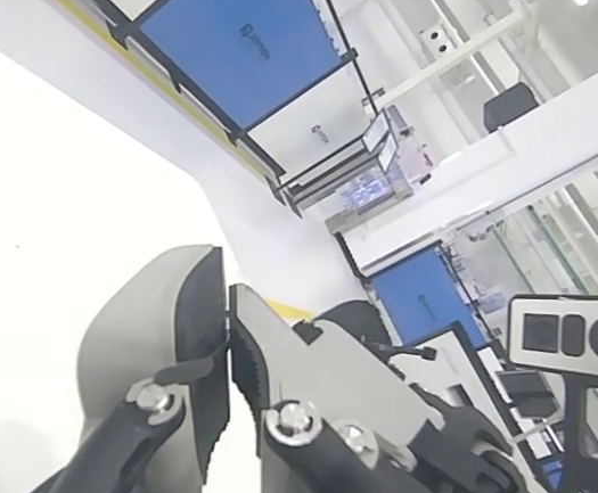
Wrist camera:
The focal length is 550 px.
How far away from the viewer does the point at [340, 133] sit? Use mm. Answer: 4195 mm
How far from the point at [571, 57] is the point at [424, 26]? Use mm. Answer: 1185 mm
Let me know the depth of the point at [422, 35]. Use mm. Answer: 4845 mm
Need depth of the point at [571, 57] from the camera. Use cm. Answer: 464 cm
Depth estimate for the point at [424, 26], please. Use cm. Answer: 488 cm
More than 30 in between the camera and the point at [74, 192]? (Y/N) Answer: N
